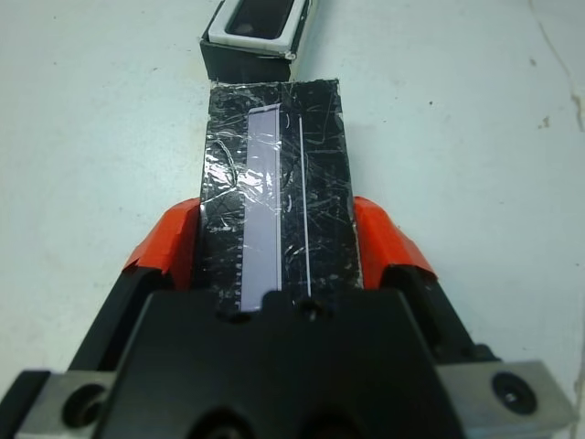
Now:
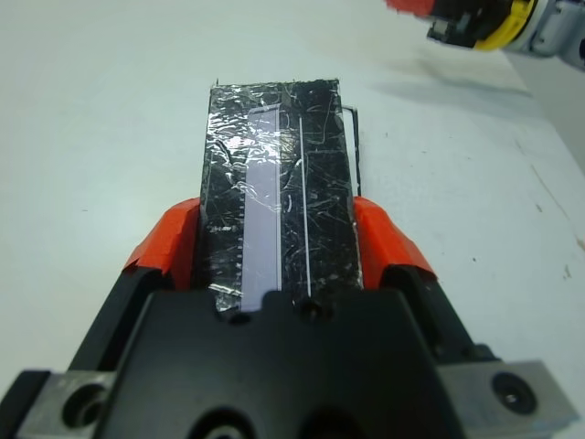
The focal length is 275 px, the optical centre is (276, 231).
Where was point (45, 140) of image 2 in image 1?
[32, 20]
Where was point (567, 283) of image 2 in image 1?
[541, 133]
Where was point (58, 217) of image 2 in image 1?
[35, 77]
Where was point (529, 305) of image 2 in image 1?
[483, 150]
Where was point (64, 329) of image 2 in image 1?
[32, 157]
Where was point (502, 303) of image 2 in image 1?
[449, 146]
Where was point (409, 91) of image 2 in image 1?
out of view
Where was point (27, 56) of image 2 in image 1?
out of view
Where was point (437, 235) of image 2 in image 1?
[395, 84]
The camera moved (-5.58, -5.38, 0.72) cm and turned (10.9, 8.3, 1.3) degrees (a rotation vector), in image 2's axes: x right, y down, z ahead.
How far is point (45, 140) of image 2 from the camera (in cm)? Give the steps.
Match in image 1: (32, 20)
Lens distortion: too large to triangulate
Estimated depth ~ 18.5 cm
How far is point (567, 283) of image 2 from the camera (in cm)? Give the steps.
Match in image 1: (541, 133)
Lens distortion: too large to triangulate
Estimated depth ~ 15.4 cm
